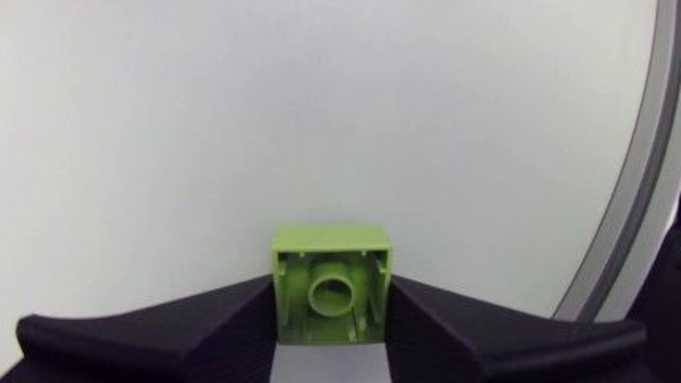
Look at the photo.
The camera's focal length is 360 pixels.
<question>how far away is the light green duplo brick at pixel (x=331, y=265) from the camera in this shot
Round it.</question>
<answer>approximately 10cm</answer>
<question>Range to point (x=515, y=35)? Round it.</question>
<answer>approximately 12cm</answer>
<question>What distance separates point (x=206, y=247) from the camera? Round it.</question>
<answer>approximately 12cm</answer>
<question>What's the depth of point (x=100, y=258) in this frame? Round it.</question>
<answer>approximately 12cm</answer>
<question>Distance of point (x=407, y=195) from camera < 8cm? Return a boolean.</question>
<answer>false</answer>
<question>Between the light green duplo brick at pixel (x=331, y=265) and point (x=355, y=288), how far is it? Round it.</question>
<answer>approximately 1cm</answer>
